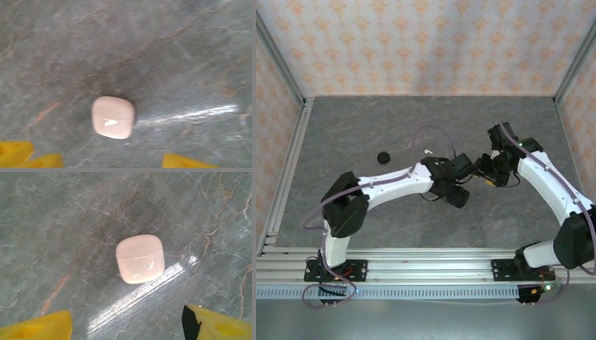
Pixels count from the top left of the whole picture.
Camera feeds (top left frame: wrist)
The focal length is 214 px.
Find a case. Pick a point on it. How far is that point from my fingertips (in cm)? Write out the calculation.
Where the fingertips would meet: pixel (111, 163), depth ≈ 9.3 cm
Case: pixel (112, 117), depth ≈ 22.2 cm
Ahead = object depth - fingertip depth = 22.2 - 9.3 = 12.9 cm
Right of the fingertips ≈ 0.2 cm
Down from the fingertips ≈ 0.0 cm
Total distance = sqrt(ahead^2 + right^2 + down^2) = sqrt(12.9^2 + 0.2^2 + 0.0^2) = 12.9 cm
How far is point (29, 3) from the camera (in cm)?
23.3
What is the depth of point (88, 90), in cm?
24.4
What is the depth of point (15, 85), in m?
0.282
